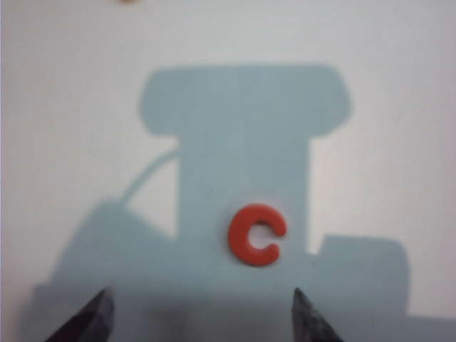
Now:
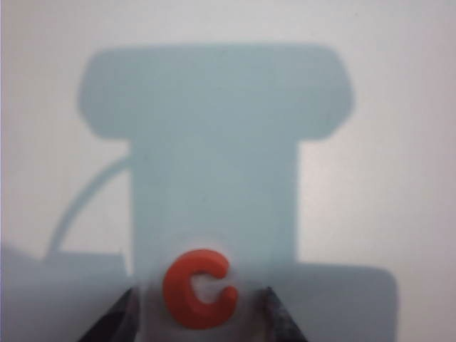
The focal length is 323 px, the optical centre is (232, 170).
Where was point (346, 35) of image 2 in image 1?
[411, 75]
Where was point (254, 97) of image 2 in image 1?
[333, 108]
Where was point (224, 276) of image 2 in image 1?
[282, 236]
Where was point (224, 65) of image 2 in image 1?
[315, 80]
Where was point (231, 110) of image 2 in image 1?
[314, 113]
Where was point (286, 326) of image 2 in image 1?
on the gripper
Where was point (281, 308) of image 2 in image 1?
on the gripper
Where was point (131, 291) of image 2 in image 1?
on the gripper
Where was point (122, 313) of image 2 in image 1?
on the gripper
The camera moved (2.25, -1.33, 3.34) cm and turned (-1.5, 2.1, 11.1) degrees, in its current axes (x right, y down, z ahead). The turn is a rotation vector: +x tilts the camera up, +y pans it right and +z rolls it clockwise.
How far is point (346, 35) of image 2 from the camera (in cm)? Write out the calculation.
Same point in image 1: (411, 75)
Lens distortion: small
Corrected for the turn = (411, 75) rotated by (1.5, -2.1, -11.1) degrees = (375, 36)
Disparity in x = 375 - 346 = 29 px
Pixels from centre = 375 - 232 = 143 px
Depth = (focal length * move right - pixels from centre * move ahead) / disparity = (323 * 2.25 - 143 * 3.34) / 29 = (726.75 - 477.62) / 29 = 249.13 / 29 = 8.6 cm
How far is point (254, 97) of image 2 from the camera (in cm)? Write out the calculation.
Same point in image 1: (333, 108)
Lens distortion: small
Corrected for the turn = (333, 108) rotated by (1.5, -2.1, -11.1) degrees = (306, 83)
Disparity in x = 306 - 254 = 52 px
Pixels from centre = 306 - 232 = 74 px
Depth = (focal length * move right - pixels from centre * move ahead) / disparity = (323 * 2.25 - 74 * 3.34) / 52 = (726.75 - 247.16) / 52 = 479.59 / 52 = 9.2 cm
